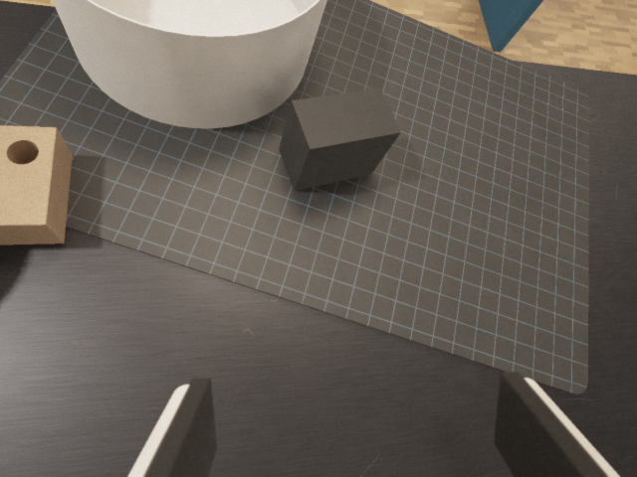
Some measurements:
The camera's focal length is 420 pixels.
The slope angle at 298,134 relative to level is 89 degrees.
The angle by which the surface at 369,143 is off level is 90 degrees.
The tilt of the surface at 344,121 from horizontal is 0 degrees.
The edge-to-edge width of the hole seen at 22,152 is 0.9 inches.
